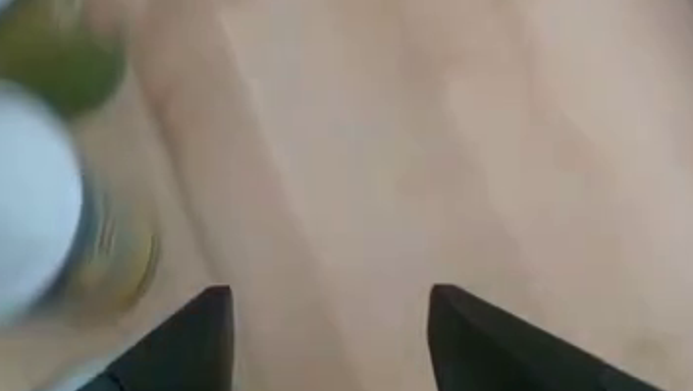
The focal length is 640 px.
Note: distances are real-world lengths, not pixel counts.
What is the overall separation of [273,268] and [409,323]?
71mm

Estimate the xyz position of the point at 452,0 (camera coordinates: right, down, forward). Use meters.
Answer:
(0.055, -0.103, 0.350)

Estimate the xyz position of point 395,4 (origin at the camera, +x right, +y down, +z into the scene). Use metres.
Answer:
(0.025, -0.101, 0.347)

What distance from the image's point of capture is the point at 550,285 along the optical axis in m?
0.322

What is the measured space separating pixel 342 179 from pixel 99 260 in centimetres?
15.2

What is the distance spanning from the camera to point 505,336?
0.088 meters

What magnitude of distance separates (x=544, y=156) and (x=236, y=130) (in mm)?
156

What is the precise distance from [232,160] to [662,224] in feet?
0.704

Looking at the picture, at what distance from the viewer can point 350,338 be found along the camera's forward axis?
31.0 cm

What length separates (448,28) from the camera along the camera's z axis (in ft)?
1.136

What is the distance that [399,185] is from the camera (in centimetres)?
32.7

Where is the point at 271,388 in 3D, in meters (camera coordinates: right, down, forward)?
(-0.036, 0.092, 0.302)

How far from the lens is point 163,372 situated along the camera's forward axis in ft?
0.235

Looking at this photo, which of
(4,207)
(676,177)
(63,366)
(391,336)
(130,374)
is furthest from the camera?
(676,177)

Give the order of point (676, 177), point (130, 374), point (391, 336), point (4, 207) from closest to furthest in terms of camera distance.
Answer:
point (130, 374) → point (4, 207) → point (391, 336) → point (676, 177)

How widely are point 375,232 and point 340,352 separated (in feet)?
0.200

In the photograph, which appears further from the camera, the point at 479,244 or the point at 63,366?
the point at 479,244

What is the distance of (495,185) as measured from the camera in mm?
331

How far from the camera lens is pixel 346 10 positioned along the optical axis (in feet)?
1.130

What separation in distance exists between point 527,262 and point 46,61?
23.5 cm

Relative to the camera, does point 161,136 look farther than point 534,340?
Yes

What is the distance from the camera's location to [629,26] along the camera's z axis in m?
0.353

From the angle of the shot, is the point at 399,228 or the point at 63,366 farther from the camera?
the point at 399,228
